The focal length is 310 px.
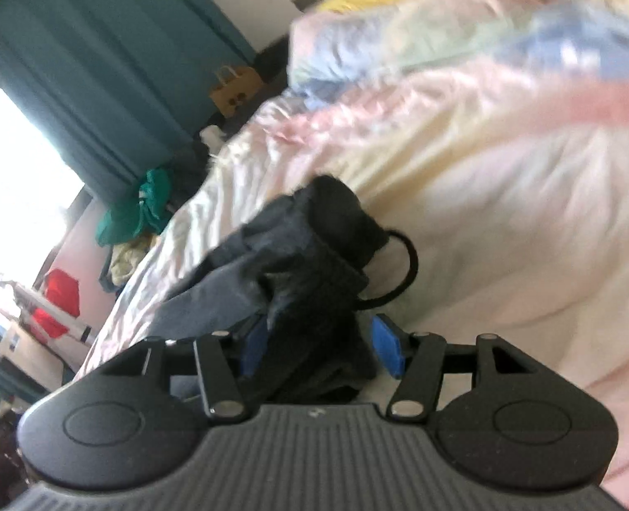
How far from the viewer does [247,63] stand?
169.3cm

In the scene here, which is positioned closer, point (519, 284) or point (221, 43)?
point (519, 284)

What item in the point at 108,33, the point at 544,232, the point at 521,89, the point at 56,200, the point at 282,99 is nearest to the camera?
the point at 544,232

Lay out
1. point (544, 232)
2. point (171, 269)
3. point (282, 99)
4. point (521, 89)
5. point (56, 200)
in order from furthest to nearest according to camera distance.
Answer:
1. point (56, 200)
2. point (282, 99)
3. point (171, 269)
4. point (521, 89)
5. point (544, 232)

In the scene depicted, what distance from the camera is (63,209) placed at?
1449 mm

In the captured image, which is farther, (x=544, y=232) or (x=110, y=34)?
(x=110, y=34)

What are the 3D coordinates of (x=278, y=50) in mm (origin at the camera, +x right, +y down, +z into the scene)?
(-203, -1125, 1420)

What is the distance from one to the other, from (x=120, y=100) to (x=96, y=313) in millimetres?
1221

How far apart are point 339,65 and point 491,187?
566 mm

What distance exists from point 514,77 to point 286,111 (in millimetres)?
530

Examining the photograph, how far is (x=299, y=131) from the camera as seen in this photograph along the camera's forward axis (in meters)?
0.603

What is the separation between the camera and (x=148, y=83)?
1.386m

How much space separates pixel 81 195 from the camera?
149.7 cm

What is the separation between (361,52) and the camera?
22.54 inches

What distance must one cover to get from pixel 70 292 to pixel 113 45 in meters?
1.381

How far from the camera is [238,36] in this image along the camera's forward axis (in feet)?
5.222

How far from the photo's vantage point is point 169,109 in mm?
1509

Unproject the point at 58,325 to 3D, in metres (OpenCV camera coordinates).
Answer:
(-1.263, 0.350, 1.106)

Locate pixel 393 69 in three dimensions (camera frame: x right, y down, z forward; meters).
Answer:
(0.155, -0.371, 0.522)

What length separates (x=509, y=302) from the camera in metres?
0.188

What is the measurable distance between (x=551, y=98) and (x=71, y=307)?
1.792 metres

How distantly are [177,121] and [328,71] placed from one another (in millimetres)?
1253

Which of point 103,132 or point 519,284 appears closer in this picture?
point 519,284
